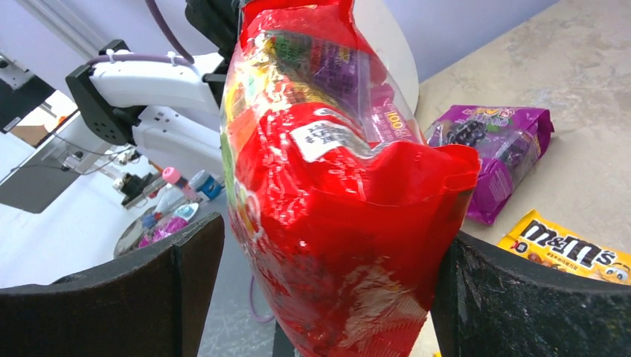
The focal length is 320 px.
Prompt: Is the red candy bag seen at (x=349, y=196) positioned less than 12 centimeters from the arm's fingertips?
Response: yes

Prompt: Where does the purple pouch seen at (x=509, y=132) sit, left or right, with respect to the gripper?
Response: right

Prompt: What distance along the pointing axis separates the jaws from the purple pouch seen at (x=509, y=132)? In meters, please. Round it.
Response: about 0.20 meters

